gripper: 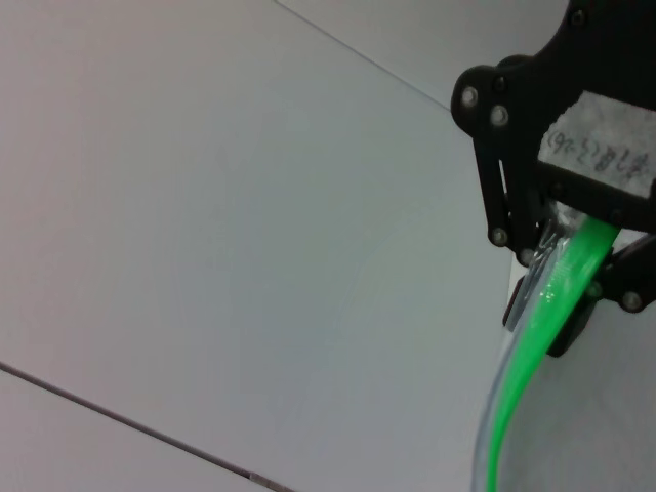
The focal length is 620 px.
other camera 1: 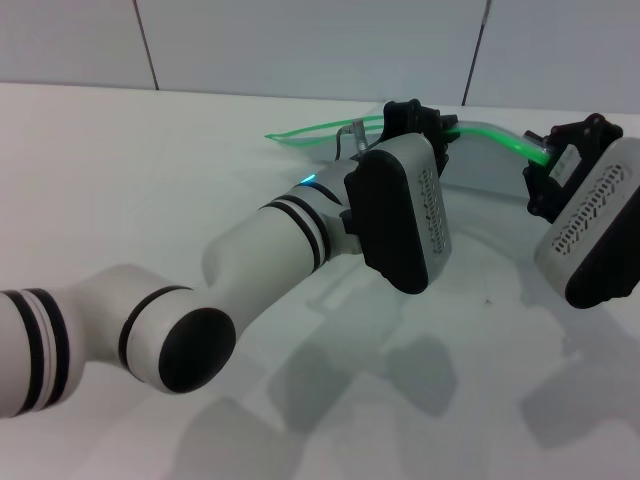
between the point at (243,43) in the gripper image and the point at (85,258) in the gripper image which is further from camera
the point at (243,43) in the gripper image
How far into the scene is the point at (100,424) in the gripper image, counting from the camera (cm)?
31.6 cm
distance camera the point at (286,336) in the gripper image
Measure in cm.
37.0 cm
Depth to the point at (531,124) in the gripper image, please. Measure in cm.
9.4 cm
